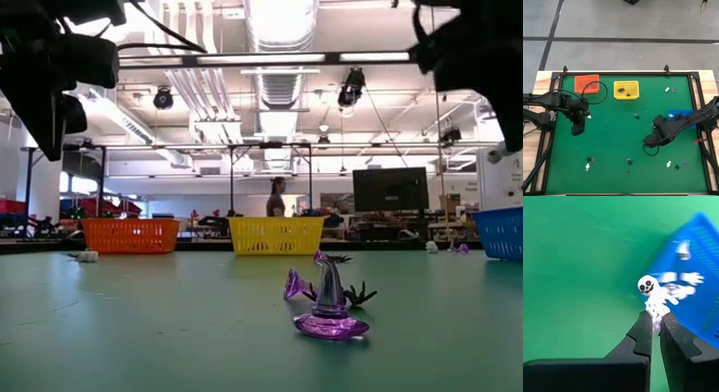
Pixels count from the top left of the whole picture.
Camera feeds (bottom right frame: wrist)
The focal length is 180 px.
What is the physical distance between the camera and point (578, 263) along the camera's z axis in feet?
0.649

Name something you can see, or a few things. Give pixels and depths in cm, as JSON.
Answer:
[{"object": "blue basket", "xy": [716, 294], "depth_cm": 26.5}]

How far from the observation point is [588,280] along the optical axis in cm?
20.4

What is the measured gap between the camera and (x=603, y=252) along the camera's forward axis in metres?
0.204

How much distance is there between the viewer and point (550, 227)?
0.603 feet

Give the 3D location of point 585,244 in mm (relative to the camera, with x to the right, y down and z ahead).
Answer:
(-38, -54, 197)

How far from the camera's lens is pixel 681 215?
0.229 meters

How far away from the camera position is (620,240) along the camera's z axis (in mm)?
208

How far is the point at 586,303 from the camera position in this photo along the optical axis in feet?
0.679

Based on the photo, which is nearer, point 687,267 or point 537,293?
point 537,293

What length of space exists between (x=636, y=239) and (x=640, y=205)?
4.0cm

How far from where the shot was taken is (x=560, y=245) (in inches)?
7.46

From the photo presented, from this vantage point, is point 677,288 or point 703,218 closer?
point 703,218

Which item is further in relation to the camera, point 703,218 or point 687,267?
point 687,267

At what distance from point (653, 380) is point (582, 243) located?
0.692ft

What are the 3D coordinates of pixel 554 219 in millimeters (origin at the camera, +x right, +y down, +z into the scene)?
(-65, -74, 184)

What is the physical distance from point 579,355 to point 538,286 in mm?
89

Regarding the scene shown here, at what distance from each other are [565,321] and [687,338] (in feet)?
0.525
